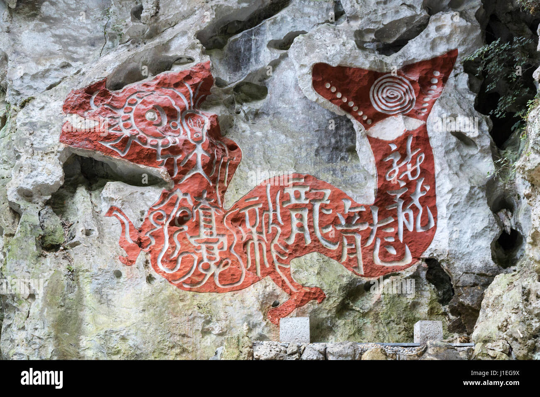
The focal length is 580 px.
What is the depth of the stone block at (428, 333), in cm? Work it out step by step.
Endpoints: (413, 332), (442, 332)
True span ≈ 27.1 cm
Span in the image = 442 - 413 = 29 px
Depth = focal length · true span / span in the image = 580 · 27.1 / 29 = 542.0 cm
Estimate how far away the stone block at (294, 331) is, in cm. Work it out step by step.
Endpoints: (279, 329), (309, 329)
True span ≈ 28.2 cm
Span in the image = 309 - 279 = 30 px
Depth = focal length · true span / span in the image = 580 · 28.2 / 30 = 545.2 cm
